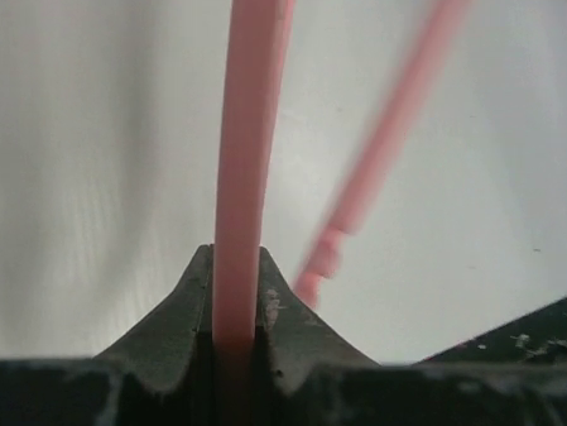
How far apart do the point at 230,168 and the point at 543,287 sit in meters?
0.378

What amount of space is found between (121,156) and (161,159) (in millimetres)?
18

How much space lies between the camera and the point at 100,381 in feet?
0.111

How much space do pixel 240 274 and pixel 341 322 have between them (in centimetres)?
21.9

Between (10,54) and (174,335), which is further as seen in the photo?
(10,54)

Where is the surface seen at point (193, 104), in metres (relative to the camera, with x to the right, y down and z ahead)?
(-0.041, -0.049, 0.241)

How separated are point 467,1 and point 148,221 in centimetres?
25.1

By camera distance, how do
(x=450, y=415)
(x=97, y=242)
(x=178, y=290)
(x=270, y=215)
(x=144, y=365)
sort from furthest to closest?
(x=270, y=215) → (x=97, y=242) → (x=178, y=290) → (x=144, y=365) → (x=450, y=415)

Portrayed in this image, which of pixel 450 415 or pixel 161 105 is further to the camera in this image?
pixel 161 105

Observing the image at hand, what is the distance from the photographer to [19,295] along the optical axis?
202mm

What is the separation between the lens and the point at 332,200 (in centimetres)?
28.8

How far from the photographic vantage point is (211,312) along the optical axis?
96 mm

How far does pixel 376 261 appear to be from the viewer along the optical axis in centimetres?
30.8

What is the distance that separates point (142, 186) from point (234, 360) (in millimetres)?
155

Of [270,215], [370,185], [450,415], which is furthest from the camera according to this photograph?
[370,185]

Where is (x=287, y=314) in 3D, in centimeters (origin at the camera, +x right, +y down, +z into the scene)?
(0.0, 1.8, 9.8)

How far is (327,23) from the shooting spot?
0.933 ft

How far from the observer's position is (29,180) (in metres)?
0.203

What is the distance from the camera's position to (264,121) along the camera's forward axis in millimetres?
75

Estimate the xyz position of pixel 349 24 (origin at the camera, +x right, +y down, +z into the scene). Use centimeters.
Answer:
(3.5, -10.1, 29.3)

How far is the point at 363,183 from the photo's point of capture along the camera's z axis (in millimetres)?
300

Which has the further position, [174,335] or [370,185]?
[370,185]

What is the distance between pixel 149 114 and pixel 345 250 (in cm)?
12.7
